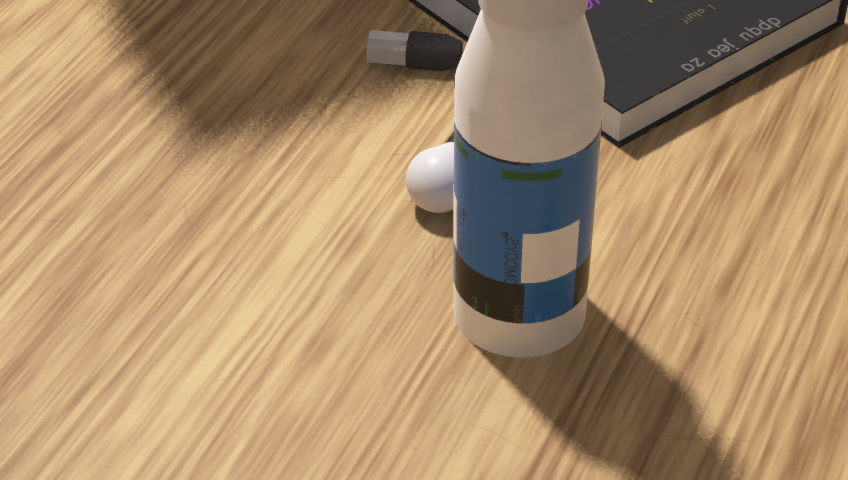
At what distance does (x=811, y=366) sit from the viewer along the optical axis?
51.0 centimetres

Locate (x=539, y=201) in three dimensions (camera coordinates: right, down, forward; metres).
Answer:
(0.033, -0.011, 0.471)

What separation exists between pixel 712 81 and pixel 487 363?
0.163 meters

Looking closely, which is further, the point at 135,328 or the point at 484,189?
the point at 135,328

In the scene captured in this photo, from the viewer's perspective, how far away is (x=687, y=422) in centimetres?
49.4

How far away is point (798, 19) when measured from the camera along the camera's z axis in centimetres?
62.6

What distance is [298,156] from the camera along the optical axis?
588 mm

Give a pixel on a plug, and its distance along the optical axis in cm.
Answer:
[415, 49], 61.7 cm

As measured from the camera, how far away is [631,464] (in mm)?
482

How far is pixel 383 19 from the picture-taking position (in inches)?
25.59

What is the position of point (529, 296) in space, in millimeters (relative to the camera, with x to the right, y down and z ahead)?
(32, 17, 496)

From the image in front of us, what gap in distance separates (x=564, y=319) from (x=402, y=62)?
154 millimetres

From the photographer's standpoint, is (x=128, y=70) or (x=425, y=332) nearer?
(x=425, y=332)

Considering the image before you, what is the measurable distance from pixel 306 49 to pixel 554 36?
0.687 ft

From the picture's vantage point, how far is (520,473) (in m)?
0.480

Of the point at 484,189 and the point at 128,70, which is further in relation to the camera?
the point at 128,70

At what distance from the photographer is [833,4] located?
63.7 cm

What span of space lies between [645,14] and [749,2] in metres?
0.041
